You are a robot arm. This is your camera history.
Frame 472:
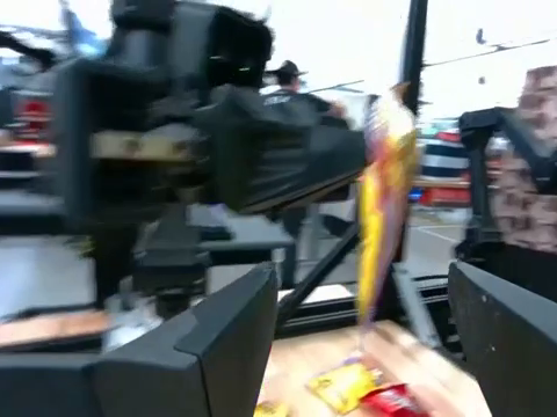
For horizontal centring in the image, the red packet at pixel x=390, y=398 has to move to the left.
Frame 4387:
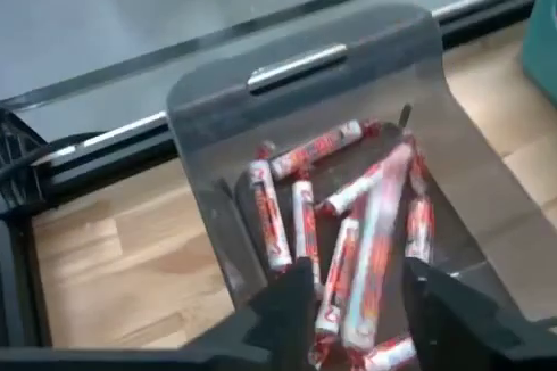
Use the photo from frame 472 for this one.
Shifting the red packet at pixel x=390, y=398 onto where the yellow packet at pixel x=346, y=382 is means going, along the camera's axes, 0.050 m to the left, 0.007 m up and 0.028 m forward.
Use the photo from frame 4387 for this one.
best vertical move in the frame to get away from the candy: down
